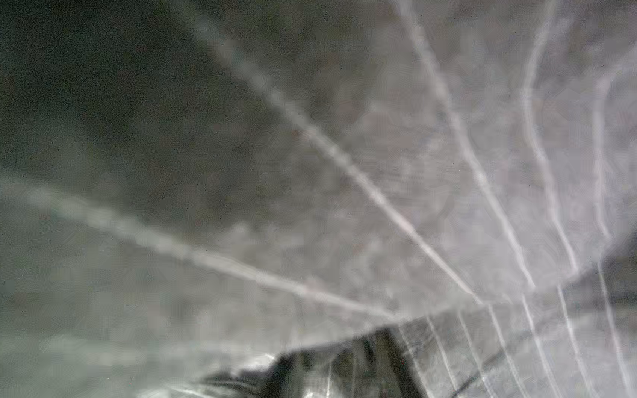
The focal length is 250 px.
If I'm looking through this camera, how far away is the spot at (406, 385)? roughly 7.1 cm
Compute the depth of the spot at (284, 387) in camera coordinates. roughly 7.3 cm
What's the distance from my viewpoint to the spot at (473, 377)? roughly 10.7 cm
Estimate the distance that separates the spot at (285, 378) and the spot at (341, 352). roughly 3.0 cm
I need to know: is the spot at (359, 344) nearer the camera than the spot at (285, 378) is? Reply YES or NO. NO
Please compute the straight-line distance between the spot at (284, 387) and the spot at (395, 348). roughly 3.8 cm
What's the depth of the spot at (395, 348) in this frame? roughly 8.5 cm
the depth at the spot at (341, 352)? roughly 10.0 cm
